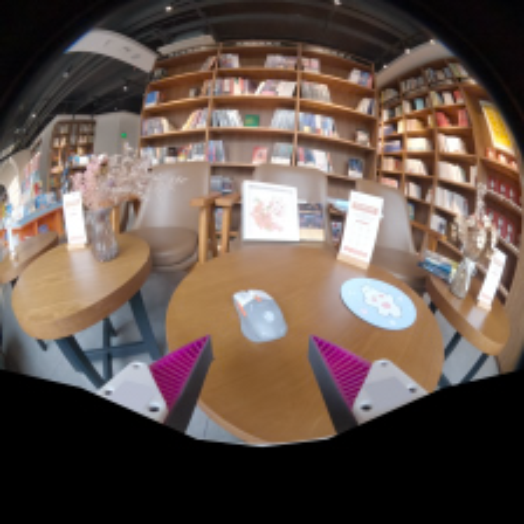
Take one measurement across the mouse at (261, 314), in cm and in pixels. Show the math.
True span ≈ 6.2 cm
Endpoints: (241, 320), (280, 310)
Span in pixels = √((280 − 241)² + (320 − 310)²) = 40 px
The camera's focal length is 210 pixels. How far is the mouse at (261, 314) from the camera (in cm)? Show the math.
Depth = focal length × true span / span in pixels = 210 × 6.2 / 40 = 32.5 cm
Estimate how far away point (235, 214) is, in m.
2.08
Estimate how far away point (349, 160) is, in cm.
183.7
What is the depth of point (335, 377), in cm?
9.3
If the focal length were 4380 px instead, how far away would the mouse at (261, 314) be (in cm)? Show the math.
Depth = focal length × true span / span in pixels = 4380 × 6.2 / 40 = 678.9 cm
